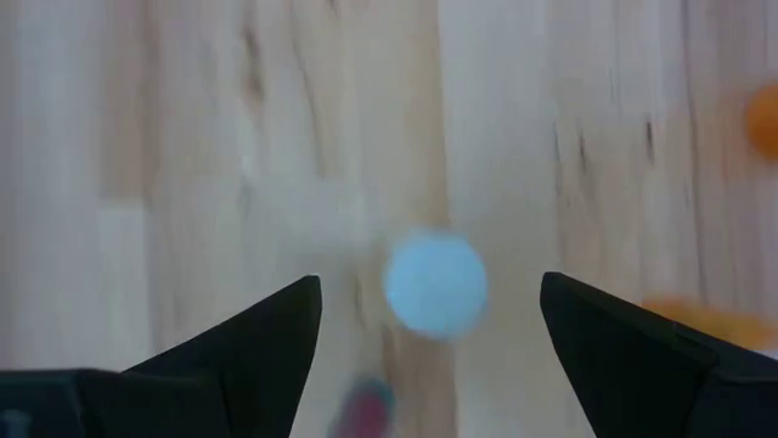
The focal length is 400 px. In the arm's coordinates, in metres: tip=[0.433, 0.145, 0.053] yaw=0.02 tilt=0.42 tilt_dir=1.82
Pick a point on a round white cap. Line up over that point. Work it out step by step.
Round white cap: pixel (434, 284)
Spot straight below the gripper: (428, 291)
Gap right in the image ≈ 0.002 m
Gap up in the image ≈ 0.003 m
Image right, in the arm's axes = (cos(yaw), sin(yaw)) = (cos(0.02), sin(0.02)) = (1.000, 0.020)
Image up, in the arm's axes = (-sin(yaw), cos(yaw)) = (-0.020, 1.000)
Move = gap right × image right + gap up × image up = 0.002 × (1.000, 0.020) + 0.003 × (-0.020, 1.000) = (0.002, 0.003) m
Target = tip + move = (0.433, 0.145) + (0.002, 0.003) = (0.435, 0.148) m
Distance to move = √(0.002² + 0.003²) = 0.004 m
Lined up to begin with (within 0.02 m)? 0.004 < 0.02, so yes
